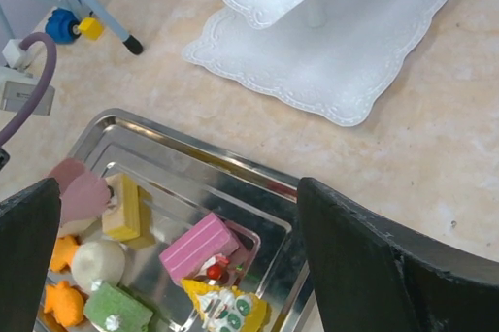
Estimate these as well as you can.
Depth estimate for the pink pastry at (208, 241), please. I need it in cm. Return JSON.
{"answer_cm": 37.9}
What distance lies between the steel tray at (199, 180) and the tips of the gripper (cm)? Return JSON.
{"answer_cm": 30.4}
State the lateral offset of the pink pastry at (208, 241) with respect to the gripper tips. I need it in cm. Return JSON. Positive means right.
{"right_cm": 2.1}
